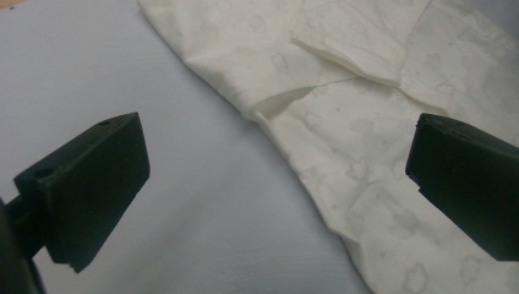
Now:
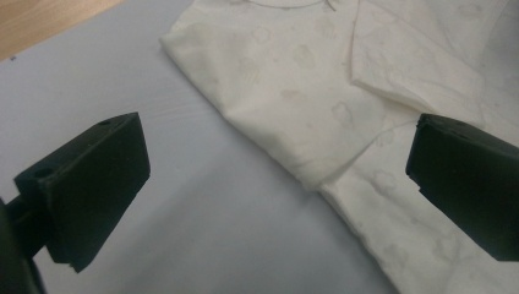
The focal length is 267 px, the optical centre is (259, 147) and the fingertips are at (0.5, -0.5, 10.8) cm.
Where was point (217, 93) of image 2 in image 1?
[180, 43]
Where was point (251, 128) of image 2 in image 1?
[204, 68]
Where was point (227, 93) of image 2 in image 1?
[188, 44]
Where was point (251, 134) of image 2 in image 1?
[204, 75]
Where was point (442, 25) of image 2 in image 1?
[379, 9]
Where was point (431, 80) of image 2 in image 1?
[360, 46]
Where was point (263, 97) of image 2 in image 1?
[219, 50]
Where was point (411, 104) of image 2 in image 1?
[342, 63]
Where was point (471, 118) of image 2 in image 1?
[390, 77]
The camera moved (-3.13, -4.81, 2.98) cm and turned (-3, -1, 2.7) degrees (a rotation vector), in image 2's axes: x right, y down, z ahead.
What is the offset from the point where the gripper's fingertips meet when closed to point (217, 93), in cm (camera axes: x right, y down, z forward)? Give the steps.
Same point in image 1: (180, 43)
Lens distortion: small
Corrected for the turn = (180, 43) rotated by (3, 1, -2.7) degrees = (178, 31)
Disparity in y = 31 - 93 = -62 px
Pixels from centre = 31 - 147 = -116 px
Depth = (focal length * move down - pixels from centre * move ahead) / disparity = (267 * (-4.81) - (-116) * 2.98) / (-62) = (-1284.27 - (-345.68)) / (-62) = -938.59 / (-62) = 15.1 cm
Right of the camera = (x - centre x) * depth / focal length = (217 - 259) * 15.1 / 267 = -2.4 cm
Down from the camera = (y - centre y) * depth / focal length = (93 - 147) * 15.1 / 267 = -3.1 cm
Offset = (right, down, depth) - fingertips = (-2.4, -3.1, 15.1) - (0.5, -0.5, 10.8) = (-2.9, -2.6, 4.3) cm
Would closing now pinch that exact spot? no
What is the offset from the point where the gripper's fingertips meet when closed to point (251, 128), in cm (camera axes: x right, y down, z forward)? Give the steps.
Same point in image 1: (204, 68)
Lens distortion: small
Corrected for the turn = (204, 68) rotated by (3, 1, -2.7) degrees = (204, 55)
Disparity in y = 55 - 128 = -73 px
Pixels from centre = 55 - 147 = -92 px
Depth = (focal length * move down - pixels from centre * move ahead) / disparity = (267 * (-4.81) - (-92) * 2.98) / (-73) = (-1284.27 - (-274.16)) / (-73) = -1010.11 / (-73) = 13.8 cm
Right of the camera = (x - centre x) * depth / focal length = (251 - 259) * 13.8 / 267 = -0.4 cm
Down from the camera = (y - centre y) * depth / focal length = (128 - 147) * 13.8 / 267 = -1.0 cm
Offset = (right, down, depth) - fingertips = (-0.4, -1.0, 13.8) - (0.5, -0.5, 10.8) = (-0.9, -0.5, 3.0) cm
Would closing now pinch that exact spot? no
